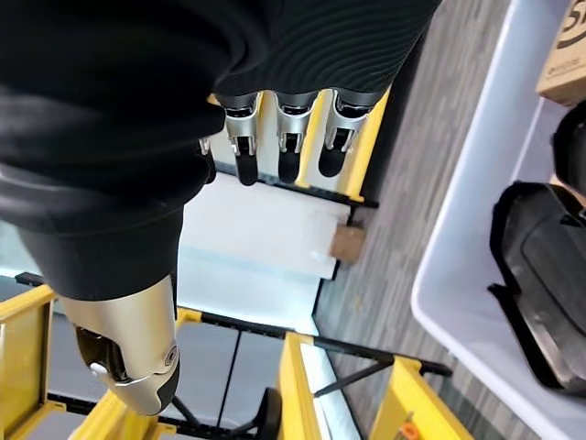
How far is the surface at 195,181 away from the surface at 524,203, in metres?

Best guess: 0.406 m.

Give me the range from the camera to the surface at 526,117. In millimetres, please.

Maybe 355 mm.

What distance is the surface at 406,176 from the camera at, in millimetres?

That's 1257 mm.

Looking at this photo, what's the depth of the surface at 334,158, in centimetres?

It's about 17.0 cm away.

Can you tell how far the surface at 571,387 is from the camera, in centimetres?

Roughly 25.5 cm.

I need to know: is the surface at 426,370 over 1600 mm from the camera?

no

